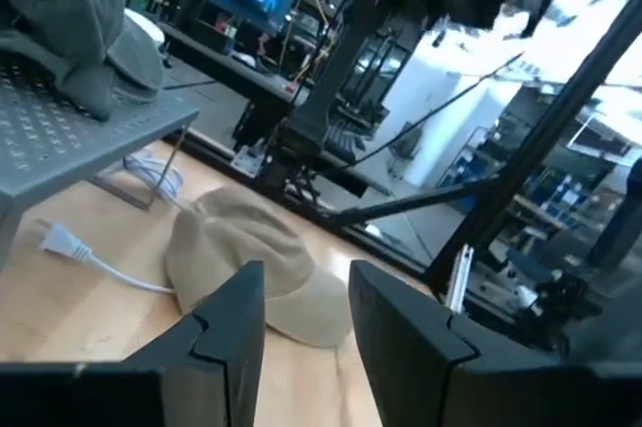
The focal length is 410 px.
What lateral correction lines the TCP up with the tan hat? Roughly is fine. left 2 in
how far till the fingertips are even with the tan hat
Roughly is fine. 10 in
